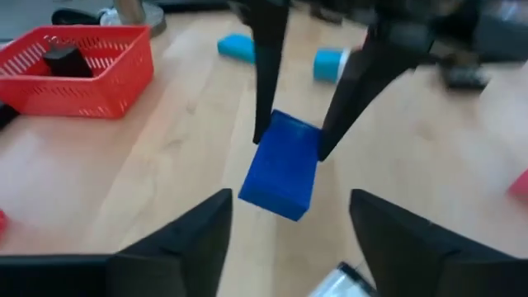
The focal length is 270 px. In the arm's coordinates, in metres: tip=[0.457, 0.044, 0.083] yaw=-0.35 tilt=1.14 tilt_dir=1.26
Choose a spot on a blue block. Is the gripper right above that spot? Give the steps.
Blue block: at (277, 186)
Where the gripper would land: (293, 274)
Gap right in the picture: about -0.005 m
Gap up in the picture: about 0.017 m
Picture right, in the arm's axes = (cos(yaw), sin(yaw)) = (cos(-0.35), sin(-0.35)) = (0.939, -0.343)
Picture up, in the arm's axes = (-sin(yaw), cos(yaw)) = (0.343, 0.939)
Move = gap right * picture right + gap up * picture up = -0.005 * (0.939, -0.343) + 0.017 * (0.343, 0.939) = (0.001, 0.018) m
Target = tip + move = (0.457, 0.044) + (0.001, 0.018) = (0.458, 0.062) m
Length of the move = sqrt(0.001^2 + 0.018^2) = 0.018 m
Lined up (within 0.02 m)? 0.018 < 0.02, so yes
